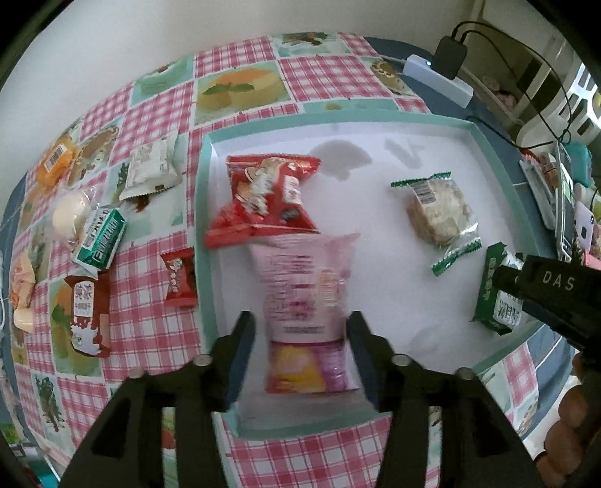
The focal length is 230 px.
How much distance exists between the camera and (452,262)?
150mm

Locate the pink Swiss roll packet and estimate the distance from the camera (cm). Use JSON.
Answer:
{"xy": [308, 312], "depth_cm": 11.2}

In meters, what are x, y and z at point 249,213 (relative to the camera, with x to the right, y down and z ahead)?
(-0.030, -0.026, 0.134)

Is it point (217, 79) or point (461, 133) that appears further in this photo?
point (217, 79)

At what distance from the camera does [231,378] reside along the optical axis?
72 mm

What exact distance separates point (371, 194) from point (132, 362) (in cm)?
24.8

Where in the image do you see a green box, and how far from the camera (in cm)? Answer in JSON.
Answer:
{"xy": [101, 240], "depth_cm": 14.5}

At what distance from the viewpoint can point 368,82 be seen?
230mm

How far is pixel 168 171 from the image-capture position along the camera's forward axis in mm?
179

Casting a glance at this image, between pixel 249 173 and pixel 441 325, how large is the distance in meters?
0.177

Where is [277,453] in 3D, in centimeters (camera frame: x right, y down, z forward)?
(-1.6, 14.2, 12.1)

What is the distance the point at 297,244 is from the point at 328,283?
27 millimetres

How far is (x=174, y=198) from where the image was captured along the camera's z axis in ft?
0.604

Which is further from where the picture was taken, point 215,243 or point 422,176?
point 422,176

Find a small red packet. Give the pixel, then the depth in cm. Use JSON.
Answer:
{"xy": [178, 278], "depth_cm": 14.9}

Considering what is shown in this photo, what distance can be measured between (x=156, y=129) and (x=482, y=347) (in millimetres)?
415

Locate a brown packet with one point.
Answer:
(88, 315)

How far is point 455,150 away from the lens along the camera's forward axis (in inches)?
7.73

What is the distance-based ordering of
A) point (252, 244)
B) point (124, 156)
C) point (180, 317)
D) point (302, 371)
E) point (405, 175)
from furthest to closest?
1. point (124, 156)
2. point (405, 175)
3. point (180, 317)
4. point (252, 244)
5. point (302, 371)

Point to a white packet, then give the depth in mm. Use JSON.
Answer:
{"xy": [150, 169], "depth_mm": 173}

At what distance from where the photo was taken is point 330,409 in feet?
0.434

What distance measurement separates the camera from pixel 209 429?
46mm
